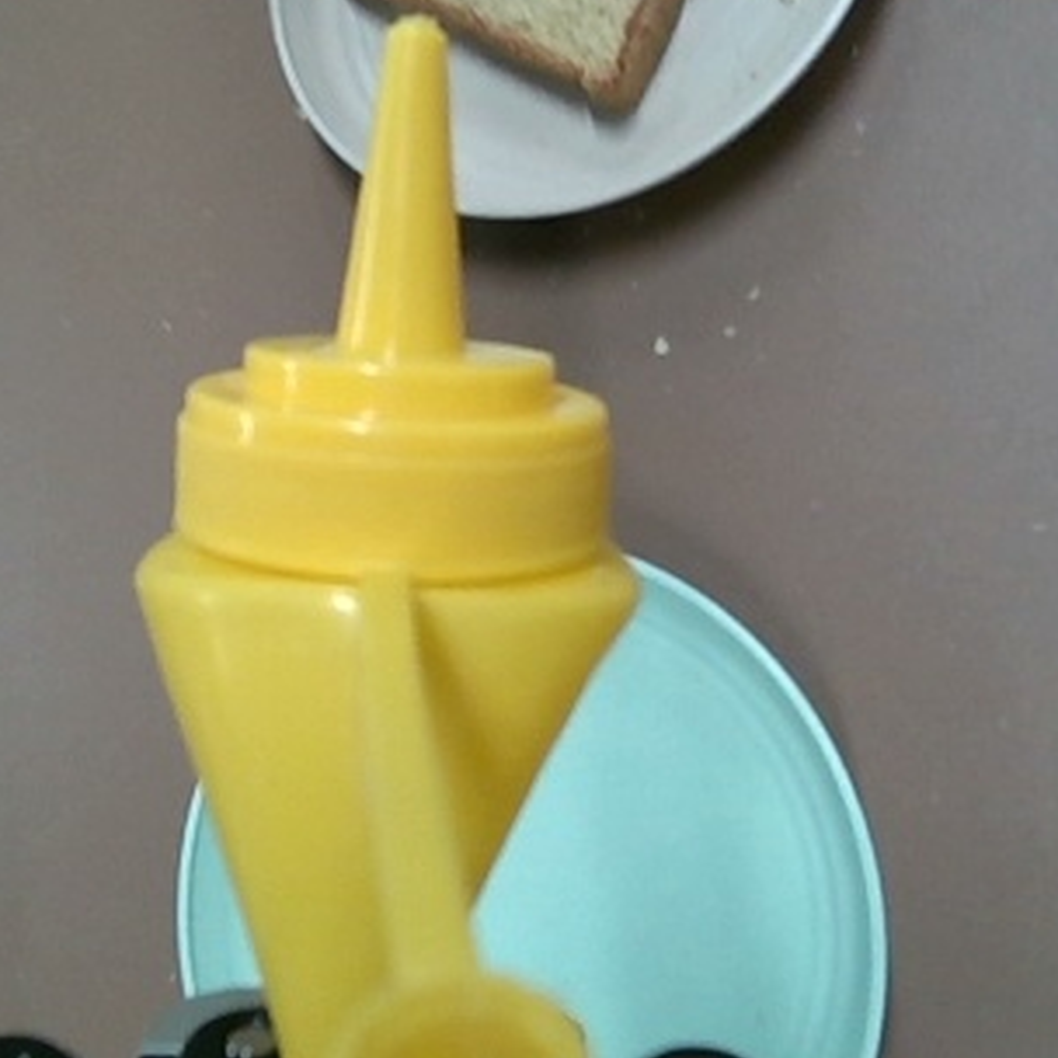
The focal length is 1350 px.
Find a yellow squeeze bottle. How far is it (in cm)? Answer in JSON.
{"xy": [388, 589], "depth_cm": 10.6}
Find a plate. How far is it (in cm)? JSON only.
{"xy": [680, 885], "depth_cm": 34.8}
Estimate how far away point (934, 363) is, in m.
0.351
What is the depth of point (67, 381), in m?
0.476
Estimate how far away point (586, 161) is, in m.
0.397
